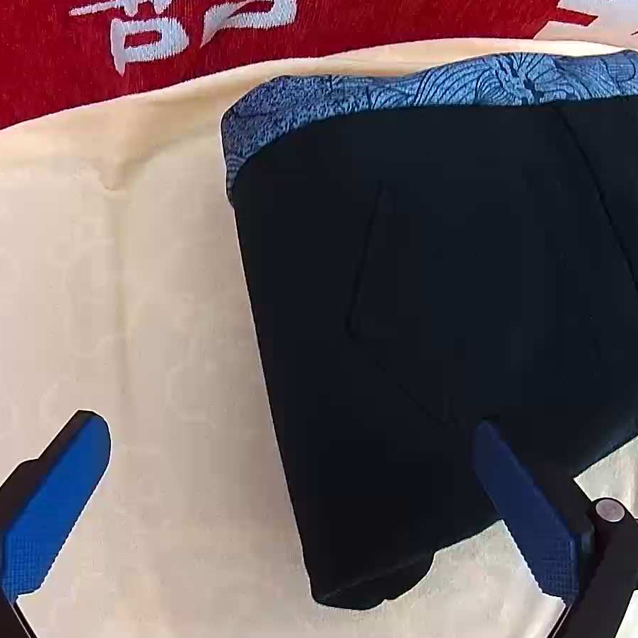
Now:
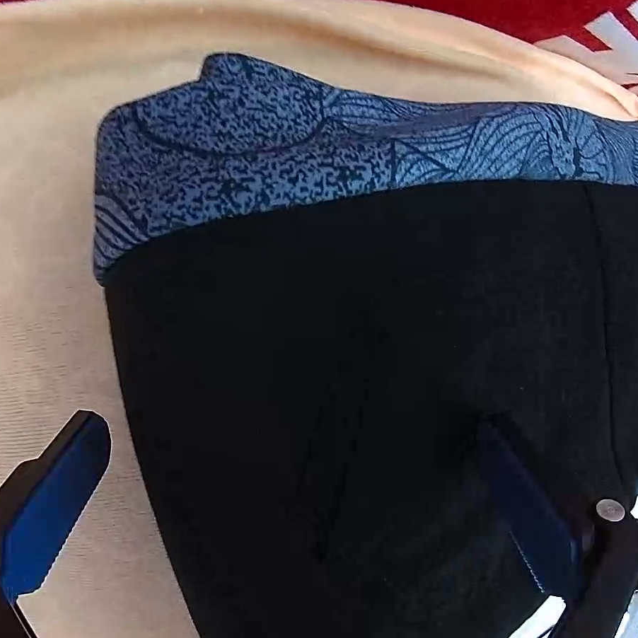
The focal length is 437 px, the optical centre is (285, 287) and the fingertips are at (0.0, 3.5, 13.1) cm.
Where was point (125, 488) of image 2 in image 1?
[249, 382]
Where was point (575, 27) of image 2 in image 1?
[552, 11]
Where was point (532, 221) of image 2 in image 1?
[506, 141]
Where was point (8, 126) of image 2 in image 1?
[163, 169]
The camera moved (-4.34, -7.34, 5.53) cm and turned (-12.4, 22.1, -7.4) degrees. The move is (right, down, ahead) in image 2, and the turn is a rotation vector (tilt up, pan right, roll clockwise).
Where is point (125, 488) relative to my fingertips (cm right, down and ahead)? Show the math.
In image 1: (249, 382)
Lens distortion: too large to triangulate
Estimated depth ≈ 12.8 cm
Right of the camera ≈ -5.3 cm
Down from the camera ≈ 6.7 cm
Offset = (right, down, depth) − fingertips = (-5.3, 6.7, 12.8) − (0.0, 3.5, 13.1) = (-5.3, 3.2, -0.3) cm
Between the fingers? no
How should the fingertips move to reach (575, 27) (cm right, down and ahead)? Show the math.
In image 1: (552, 11)
Lens distortion: too large to triangulate
Estimated depth ≈ 18.1 cm
Right of the camera ≈ 17.2 cm
Down from the camera ≈ -15.4 cm
Offset = (right, down, depth) − fingertips = (17.2, -15.4, 18.1) − (0.0, 3.5, 13.1) = (17.2, -18.9, 5.0) cm
Between the fingers? no
